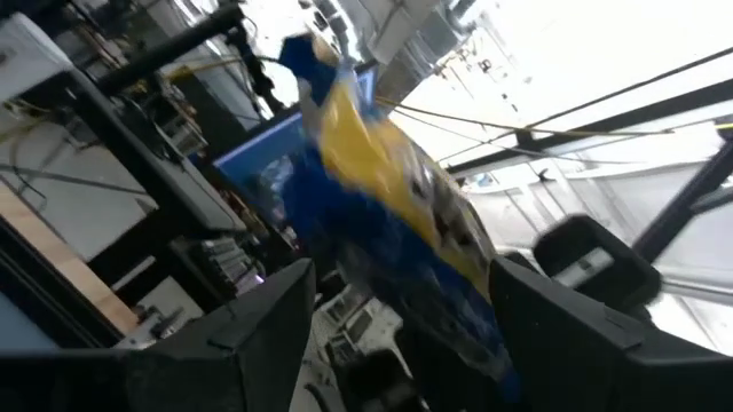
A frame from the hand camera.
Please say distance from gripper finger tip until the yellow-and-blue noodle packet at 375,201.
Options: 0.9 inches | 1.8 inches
0.9 inches
